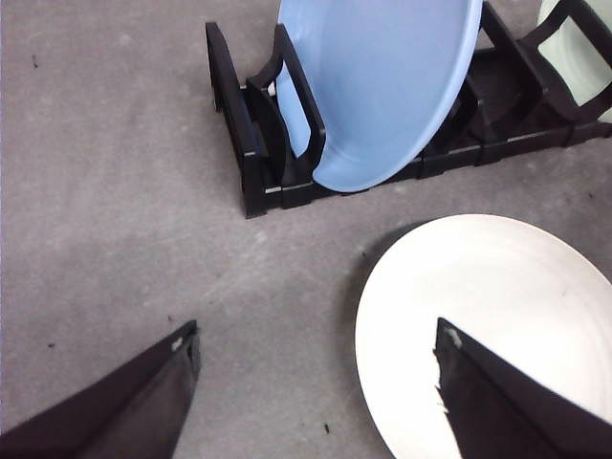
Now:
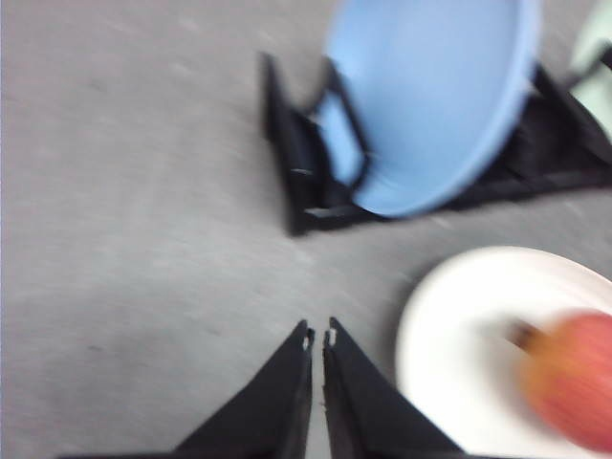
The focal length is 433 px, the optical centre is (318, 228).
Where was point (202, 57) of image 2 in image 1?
[147, 24]
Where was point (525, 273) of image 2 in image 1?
[484, 240]
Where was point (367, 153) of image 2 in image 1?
[320, 130]
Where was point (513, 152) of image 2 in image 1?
[471, 118]
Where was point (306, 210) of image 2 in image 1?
[265, 189]
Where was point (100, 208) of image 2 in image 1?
[47, 198]
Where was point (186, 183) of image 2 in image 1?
[137, 164]
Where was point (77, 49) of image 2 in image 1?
[13, 23]
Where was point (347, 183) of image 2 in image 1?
[304, 158]
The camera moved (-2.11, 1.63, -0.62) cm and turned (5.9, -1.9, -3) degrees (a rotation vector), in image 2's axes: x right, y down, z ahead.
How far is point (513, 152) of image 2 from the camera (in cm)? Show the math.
Same point in image 1: (471, 118)
Lens distortion: small
With the camera's turn undone = (471, 118) rotated by (-5.9, 1.9, 3) degrees = (489, 172)
Shift in x = 489 − 513 = -24 px
Pixels from centre = 489 − 318 = 171 px
Depth = (focal length × move right − pixels from centre × move ahead) ÷ shift = (433 × (-2.11) − 171 × (-0.62)) ÷ (-24) = (-913.63 − (-106.02)) ÷ (-24) = -807.61 ÷ (-24) = 33.7 cm
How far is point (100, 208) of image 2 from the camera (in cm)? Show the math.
Same point in image 1: (47, 198)
Lens distortion: small
With the camera's turn undone = (47, 198) rotated by (-5.9, 1.9, 3) degrees = (68, 229)
Shift in x = 68 − 100 = -32 px
Pixels from centre = 68 − 318 = -250 px
Depth = (focal length × move right − pixels from centre × move ahead) ÷ shift = (433 × (-2.11) − (-250) × (-0.62)) ÷ (-32) = (-913.63 − 155) ÷ (-32) = -1068.63 ÷ (-32) = 33.4 cm
